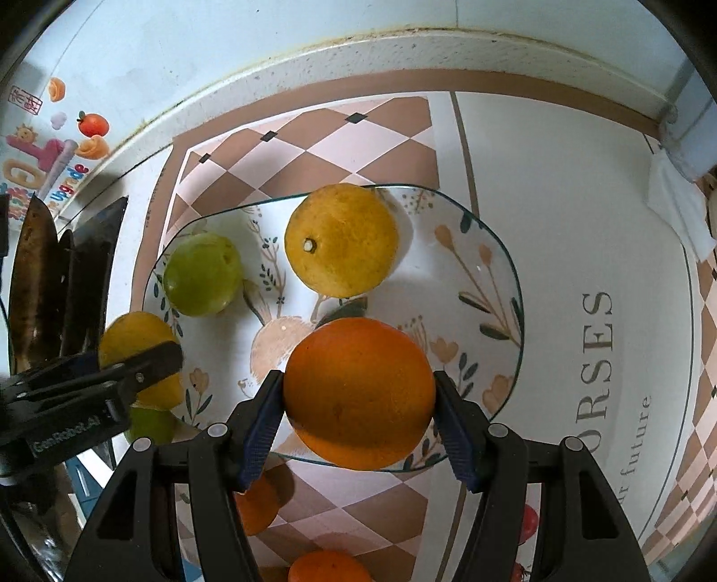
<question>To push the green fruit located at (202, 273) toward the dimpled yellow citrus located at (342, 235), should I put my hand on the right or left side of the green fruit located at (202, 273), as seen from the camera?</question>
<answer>left</answer>
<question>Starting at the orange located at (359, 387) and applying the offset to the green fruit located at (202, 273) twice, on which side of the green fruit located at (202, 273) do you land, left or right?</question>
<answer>left</answer>
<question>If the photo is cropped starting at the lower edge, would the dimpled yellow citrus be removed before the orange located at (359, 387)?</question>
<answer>no</answer>
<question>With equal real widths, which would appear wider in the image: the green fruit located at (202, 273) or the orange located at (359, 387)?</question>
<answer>the orange</answer>
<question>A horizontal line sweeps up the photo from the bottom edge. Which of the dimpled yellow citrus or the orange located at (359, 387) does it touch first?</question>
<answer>the orange</answer>
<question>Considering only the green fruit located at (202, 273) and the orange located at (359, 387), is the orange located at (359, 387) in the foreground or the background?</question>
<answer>the foreground</answer>
